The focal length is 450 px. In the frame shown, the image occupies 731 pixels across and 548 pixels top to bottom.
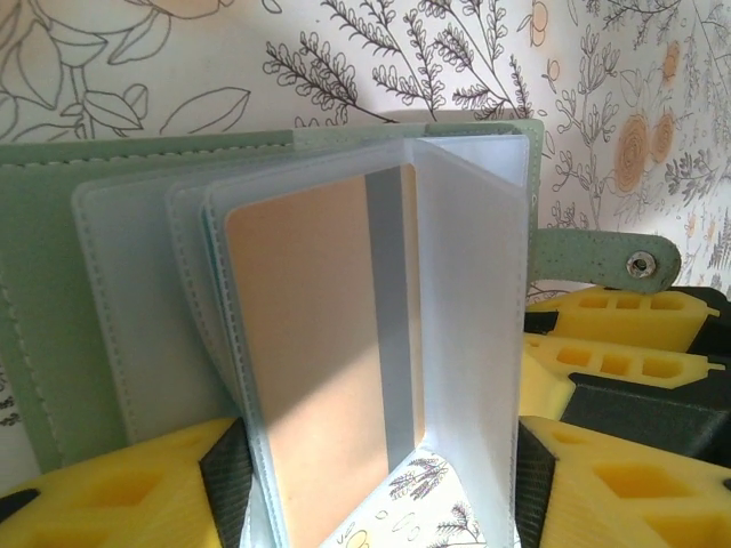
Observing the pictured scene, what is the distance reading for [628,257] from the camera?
16.2 cm

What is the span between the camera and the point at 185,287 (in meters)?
0.086

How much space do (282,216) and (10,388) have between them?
0.186 feet

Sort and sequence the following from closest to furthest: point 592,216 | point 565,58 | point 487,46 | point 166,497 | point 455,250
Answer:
1. point 166,497
2. point 455,250
3. point 487,46
4. point 565,58
5. point 592,216

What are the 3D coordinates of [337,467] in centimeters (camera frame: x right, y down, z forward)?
(-0.8, 4.9, 11.4)

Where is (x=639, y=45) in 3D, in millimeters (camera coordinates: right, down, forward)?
(123, -105, 201)

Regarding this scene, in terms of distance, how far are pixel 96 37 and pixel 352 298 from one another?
7.0cm

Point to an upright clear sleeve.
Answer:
(467, 344)

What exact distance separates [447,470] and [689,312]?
0.343 feet

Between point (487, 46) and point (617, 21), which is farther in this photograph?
point (617, 21)

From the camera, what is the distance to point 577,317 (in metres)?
0.165

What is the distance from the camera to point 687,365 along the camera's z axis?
0.413 ft

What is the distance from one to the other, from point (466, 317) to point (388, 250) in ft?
0.088

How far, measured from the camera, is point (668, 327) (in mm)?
150

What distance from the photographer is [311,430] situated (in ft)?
0.342

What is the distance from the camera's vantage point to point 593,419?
0.421ft

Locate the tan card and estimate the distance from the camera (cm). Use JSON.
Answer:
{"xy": [308, 364], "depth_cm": 10.0}

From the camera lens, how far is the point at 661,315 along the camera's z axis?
0.151m

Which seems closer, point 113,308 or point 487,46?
point 113,308
